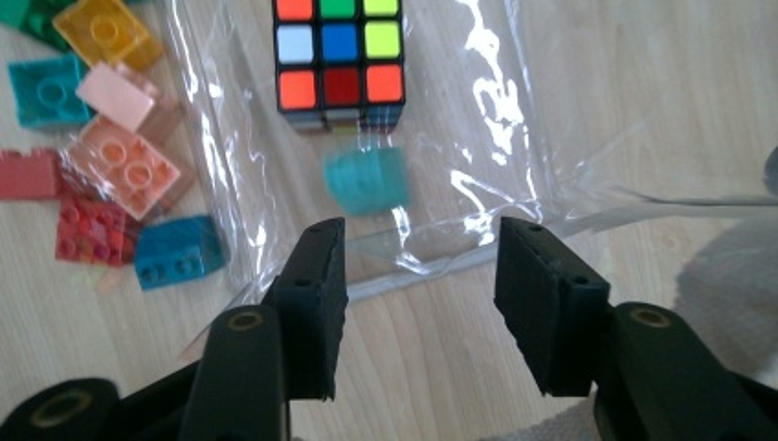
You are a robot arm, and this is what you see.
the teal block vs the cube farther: The teal block.
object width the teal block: 4.7 cm.
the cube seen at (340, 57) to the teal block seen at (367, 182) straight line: 7.0 cm.
